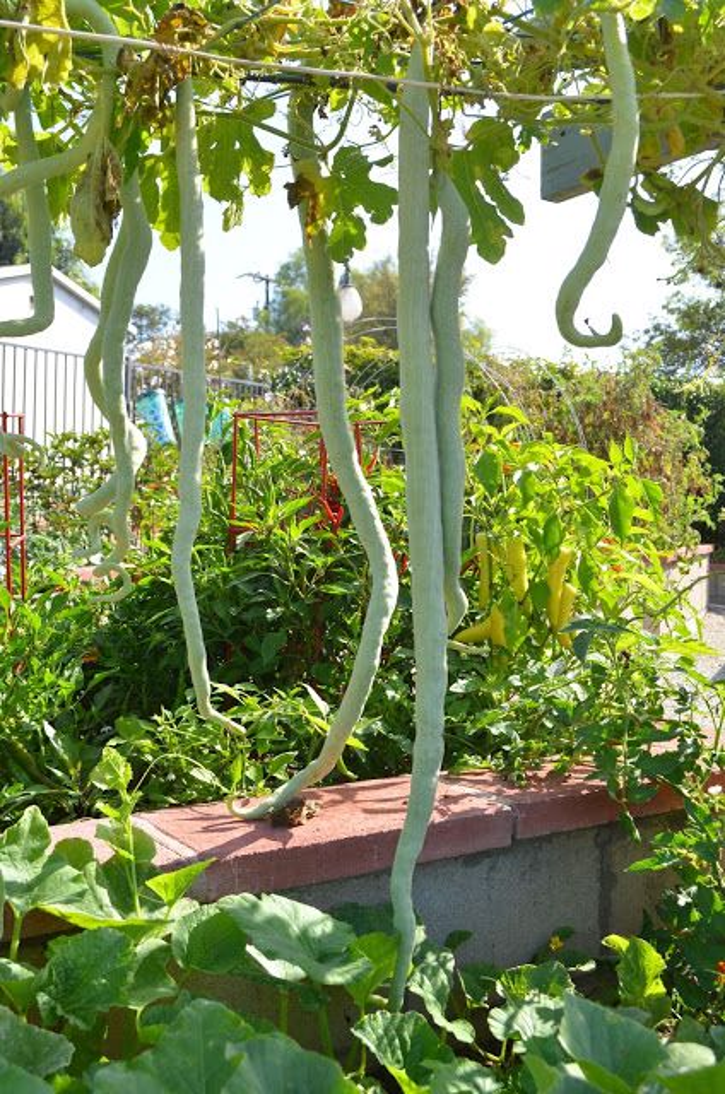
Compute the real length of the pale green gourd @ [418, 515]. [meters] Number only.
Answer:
1.40
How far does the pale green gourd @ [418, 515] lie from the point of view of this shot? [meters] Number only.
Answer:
2.70
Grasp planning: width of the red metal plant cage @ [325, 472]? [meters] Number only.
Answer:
0.36
